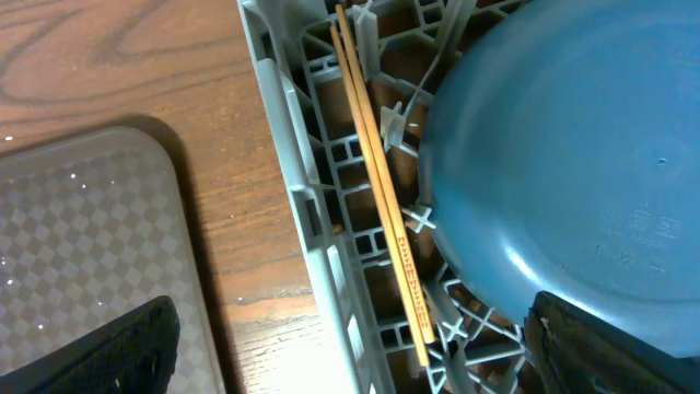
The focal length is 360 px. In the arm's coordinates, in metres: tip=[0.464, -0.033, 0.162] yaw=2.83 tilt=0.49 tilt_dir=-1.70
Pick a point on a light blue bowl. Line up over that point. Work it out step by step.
Light blue bowl: at (560, 143)
Going straight down, the gripper lands at: (369, 258)
Error right in the picture: about 0.089 m
Error up in the picture: about 0.061 m
Picture right, in the arm's axes = (cos(yaw), sin(yaw)) = (cos(2.83), sin(2.83)) = (-0.952, 0.307)
Picture up, in the arm's axes = (-sin(yaw), cos(yaw)) = (-0.307, -0.952)
Move = error right * picture right + error up * picture up = 0.089 * (-0.952, 0.307) + 0.061 * (-0.307, -0.952) = (-0.103, -0.031) m
Target = tip + move = (0.464, -0.033) + (-0.103, -0.031) = (0.361, -0.064) m
Length of the move = sqrt((-0.103)^2 + (-0.031)^2) = 0.108 m
Lined up before the move (within 0.02 m)? 0.108 >= 0.02, so no
